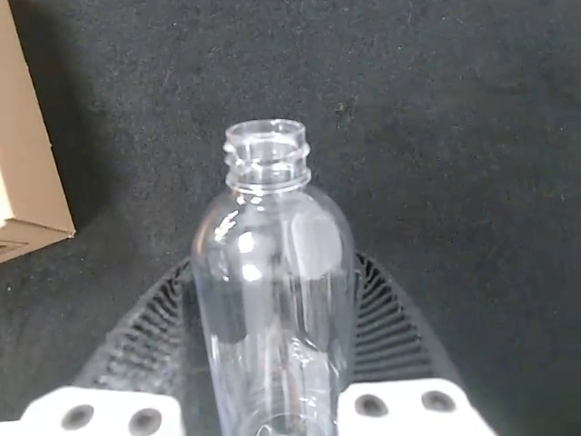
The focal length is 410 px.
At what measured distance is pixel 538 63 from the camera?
220mm

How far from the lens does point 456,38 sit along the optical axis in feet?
0.733

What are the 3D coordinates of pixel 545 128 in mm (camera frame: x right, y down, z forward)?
(135, -43, 214)

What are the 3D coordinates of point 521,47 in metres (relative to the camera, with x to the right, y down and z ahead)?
(0.127, -0.088, 0.221)

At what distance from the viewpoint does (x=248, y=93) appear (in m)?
0.223

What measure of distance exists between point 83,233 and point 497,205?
21.1 cm

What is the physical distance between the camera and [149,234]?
0.698 feet

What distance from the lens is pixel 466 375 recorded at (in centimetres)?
19.7

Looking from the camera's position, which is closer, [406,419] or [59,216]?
[406,419]

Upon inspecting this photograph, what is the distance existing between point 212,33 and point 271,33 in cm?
3.3

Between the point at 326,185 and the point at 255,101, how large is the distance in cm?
6.0

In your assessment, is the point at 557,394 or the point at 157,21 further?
the point at 157,21

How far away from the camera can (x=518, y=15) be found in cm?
22.4

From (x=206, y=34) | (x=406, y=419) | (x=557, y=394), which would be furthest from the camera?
(x=206, y=34)

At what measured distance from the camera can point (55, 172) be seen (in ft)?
0.717

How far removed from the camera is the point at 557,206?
0.208 meters

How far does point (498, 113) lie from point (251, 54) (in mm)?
135

